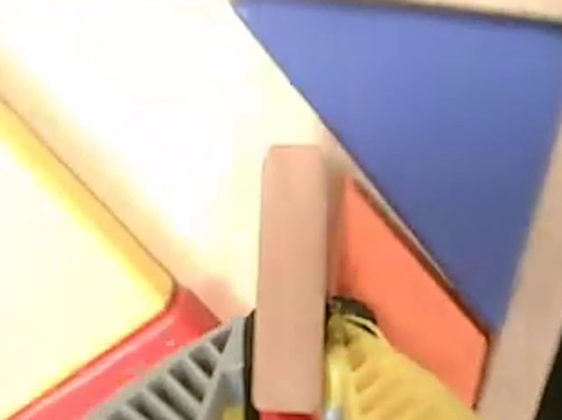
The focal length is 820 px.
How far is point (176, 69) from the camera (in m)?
0.115
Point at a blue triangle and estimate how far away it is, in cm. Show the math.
Position in the image: (441, 102)
Edge pixels: (359, 166), (543, 22)
Size in the image = sqrt((543 - 359)^2 + (166 - 22)^2) = 234 px
Real size ≈ 3.2 cm
Depth = focal length * real size / size in the image = 820 * 3.2 / 234 = 11.2 cm
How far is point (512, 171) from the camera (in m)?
0.121
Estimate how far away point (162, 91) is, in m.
0.116
